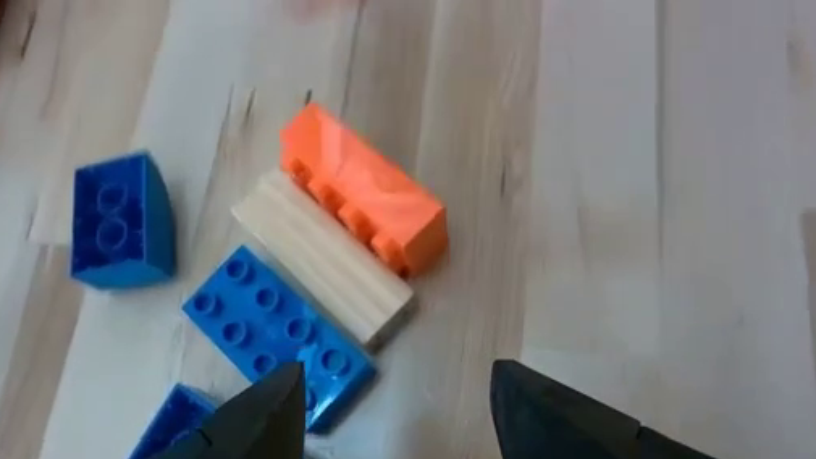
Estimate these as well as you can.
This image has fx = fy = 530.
1. Vertically in the frame, which direction is the blue block seen at (249,312) from the orange studded block seen at (361,186): down or up?
down
2. Quick one: the orange studded block seen at (361,186) narrower than 1.4 cm? True or false?
false
3. Camera stays still; the blue block seen at (249,312) moves. Right or left to be horizontally centred?
right
